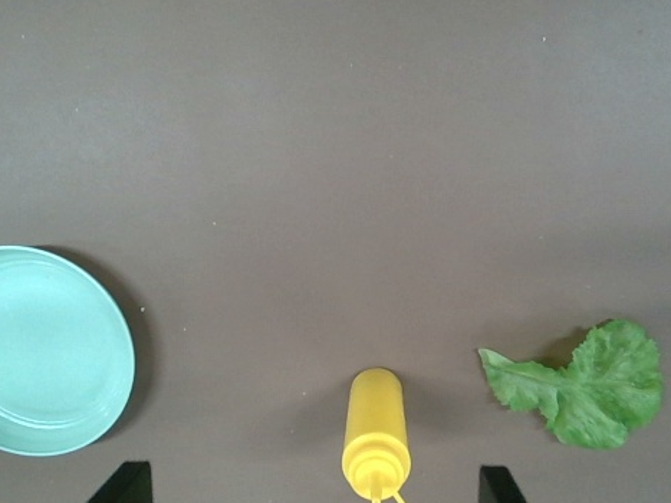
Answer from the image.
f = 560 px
[request] What is the distance between the camera and the spot at (592, 7), in cm?
[reply] About 44.7 cm.
[request] Find the real distance, not the image one, between the spot at (168, 454) and the leaf seen at (585, 385). I need it in cm.
[reply] About 39.8 cm apart.
[request] Give me the range from the camera to the spot at (167, 101). I need it in cm.
[reply] Depth: 48.3 cm.
[request] What's the z-distance of the spot at (20, 140) from the camera, in cm?
[reply] The spot at (20, 140) sits about 49.8 cm away.
[request] How far away from the viewer does the spot at (562, 223) sit, in cm?
[reply] 47.5 cm, roughly.
